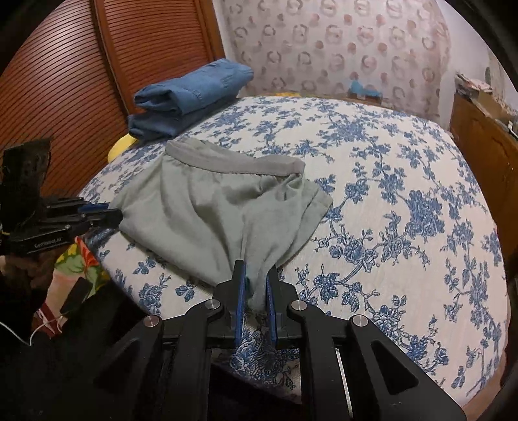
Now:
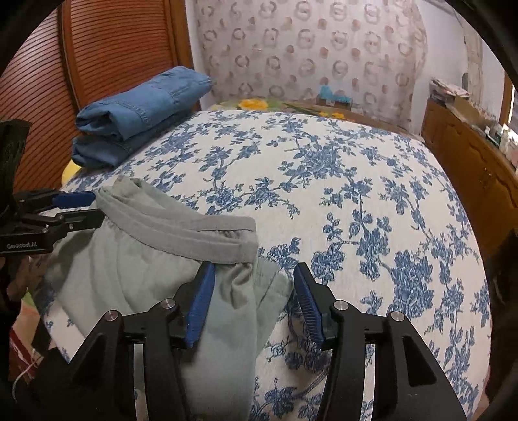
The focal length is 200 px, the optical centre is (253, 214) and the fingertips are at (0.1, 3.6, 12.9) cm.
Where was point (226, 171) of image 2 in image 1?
[275, 136]
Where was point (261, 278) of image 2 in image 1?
[307, 191]
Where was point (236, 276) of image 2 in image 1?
[289, 182]
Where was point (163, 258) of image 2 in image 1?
[230, 177]
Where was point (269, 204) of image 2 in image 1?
[311, 155]
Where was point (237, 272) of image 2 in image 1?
[290, 179]
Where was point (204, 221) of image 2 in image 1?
[262, 158]
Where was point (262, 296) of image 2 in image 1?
[308, 203]
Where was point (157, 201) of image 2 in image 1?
[221, 153]
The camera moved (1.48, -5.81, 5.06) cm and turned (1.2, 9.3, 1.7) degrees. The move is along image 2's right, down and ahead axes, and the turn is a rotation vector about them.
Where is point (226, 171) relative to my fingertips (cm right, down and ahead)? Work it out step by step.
In image 1: (275, 136)
Lens distortion: too large to triangulate
Estimated depth ≈ 22.4 cm
Right of the camera = (x - centre x) × depth / focal length = (226 - 253) × 22.4 / 200 = -3.0 cm
Down from the camera = (y - centre y) × depth / focal length = (171 - 214) × 22.4 / 200 = -4.8 cm
From the fingertips = (right, down, depth) - fingertips = (-3.0, -4.8, 22.4) - (0.1, 3.6, 12.9) = (-3.1, -8.4, 9.5) cm
Would closing now pinch that exact spot? no
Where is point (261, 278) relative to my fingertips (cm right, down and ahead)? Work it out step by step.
In image 1: (307, 191)
Lens distortion: small
Without the rotation = (307, 191) rotated by (-1.2, -9.3, -1.7) degrees = (273, 195)
Parallax in y = 195 - 278 = -83 px
Pixels from centre = 195 - 214 = -19 px
Depth = (focal length × move down - pixels from centre × move ahead) / parallax = (200 × (-5.81) - (-19) × 5.06) / (-83) = (-1162 - (-96.14)) / (-83) = -1065.86 / (-83) = 12.8 cm
Right of the camera = (x - centre x) × depth / focal length = (261 - 253) × 12.8 / 200 = 0.5 cm
Down from the camera = (y - centre y) × depth / focal length = (278 - 214) × 12.8 / 200 = 4.1 cm
From the fingertips = (right, down, depth) - fingertips = (0.5, 4.1, 12.8) - (0.1, 3.6, 12.9) = (0.4, 0.5, -0.1) cm
Would closing now pinch that exact spot? yes
